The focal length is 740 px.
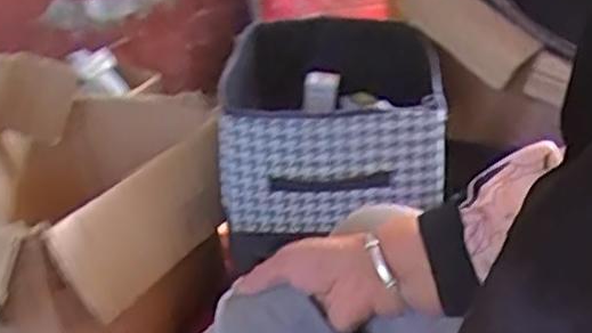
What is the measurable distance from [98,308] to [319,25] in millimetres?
627

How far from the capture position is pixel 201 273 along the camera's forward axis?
1.16 metres

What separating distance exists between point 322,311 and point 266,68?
0.71 m

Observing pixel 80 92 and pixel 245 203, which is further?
pixel 80 92

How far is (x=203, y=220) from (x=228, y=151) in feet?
0.66

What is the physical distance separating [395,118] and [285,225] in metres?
0.21

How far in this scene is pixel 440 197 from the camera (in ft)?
3.17

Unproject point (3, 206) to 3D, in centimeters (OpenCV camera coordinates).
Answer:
(-64.9, 9.0, 162.7)

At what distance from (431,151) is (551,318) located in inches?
26.18

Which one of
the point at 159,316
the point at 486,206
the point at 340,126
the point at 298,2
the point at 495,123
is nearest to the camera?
the point at 486,206

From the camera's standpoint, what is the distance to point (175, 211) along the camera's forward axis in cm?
106.9

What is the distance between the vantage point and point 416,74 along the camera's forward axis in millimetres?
1310

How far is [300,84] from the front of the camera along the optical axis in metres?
1.28

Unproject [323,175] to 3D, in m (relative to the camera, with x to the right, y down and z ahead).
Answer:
(0.035, 0.011, 0.946)

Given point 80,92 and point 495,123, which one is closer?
point 495,123

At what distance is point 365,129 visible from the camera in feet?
2.99

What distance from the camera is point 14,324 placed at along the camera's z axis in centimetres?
97.3

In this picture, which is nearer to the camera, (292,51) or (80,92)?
(292,51)

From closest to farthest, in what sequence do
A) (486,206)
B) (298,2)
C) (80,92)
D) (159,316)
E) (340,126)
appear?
(486,206) → (340,126) → (159,316) → (80,92) → (298,2)

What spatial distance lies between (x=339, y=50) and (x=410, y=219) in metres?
0.80

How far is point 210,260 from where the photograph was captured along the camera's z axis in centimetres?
116.8

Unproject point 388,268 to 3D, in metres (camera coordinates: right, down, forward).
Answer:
(0.066, 0.073, 0.528)

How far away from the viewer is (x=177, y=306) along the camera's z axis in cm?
113.0
